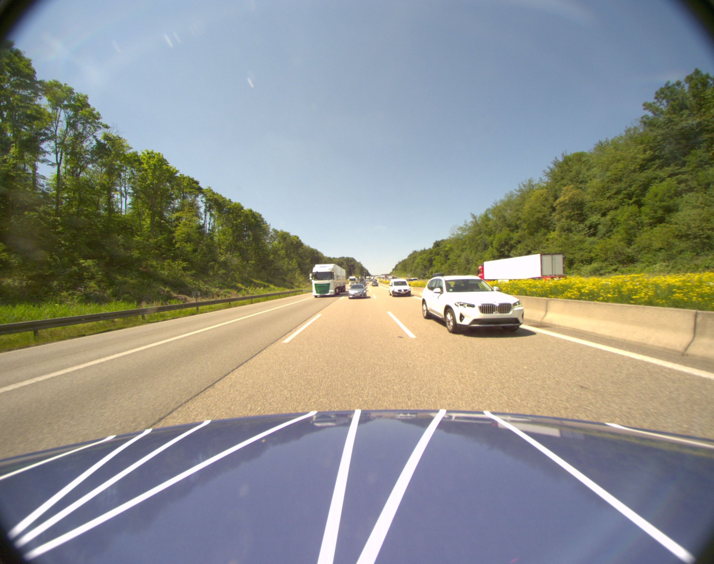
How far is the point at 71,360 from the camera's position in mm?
6352

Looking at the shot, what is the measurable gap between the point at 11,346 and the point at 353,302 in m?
16.6

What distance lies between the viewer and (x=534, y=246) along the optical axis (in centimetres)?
5108

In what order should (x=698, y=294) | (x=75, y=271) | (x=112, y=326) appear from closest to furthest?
(x=698, y=294)
(x=112, y=326)
(x=75, y=271)

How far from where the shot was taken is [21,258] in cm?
2275

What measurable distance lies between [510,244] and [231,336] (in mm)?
71502

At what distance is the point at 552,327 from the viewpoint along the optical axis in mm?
7537

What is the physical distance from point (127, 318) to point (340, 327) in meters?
9.85

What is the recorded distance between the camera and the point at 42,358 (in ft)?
21.8

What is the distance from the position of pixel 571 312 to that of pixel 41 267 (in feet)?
124

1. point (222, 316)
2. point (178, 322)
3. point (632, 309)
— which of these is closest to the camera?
point (632, 309)

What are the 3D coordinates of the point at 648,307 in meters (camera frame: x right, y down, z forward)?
(6.64, 0.52, 5.74)

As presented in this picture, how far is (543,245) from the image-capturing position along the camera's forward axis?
165 feet

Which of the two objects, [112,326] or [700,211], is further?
[700,211]

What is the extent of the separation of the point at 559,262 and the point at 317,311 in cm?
2670

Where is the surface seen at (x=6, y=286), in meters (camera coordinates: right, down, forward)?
(-26.46, 0.16, 18.86)

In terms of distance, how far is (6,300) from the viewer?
18547 millimetres

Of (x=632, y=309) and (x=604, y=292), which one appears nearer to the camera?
(x=632, y=309)

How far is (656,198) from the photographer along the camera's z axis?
31.2 meters

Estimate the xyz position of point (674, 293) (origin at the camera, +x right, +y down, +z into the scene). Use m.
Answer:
(6.78, 0.20, 5.38)

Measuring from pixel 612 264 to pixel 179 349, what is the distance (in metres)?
48.1

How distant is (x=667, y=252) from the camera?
28617 millimetres

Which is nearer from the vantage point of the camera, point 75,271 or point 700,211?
point 75,271
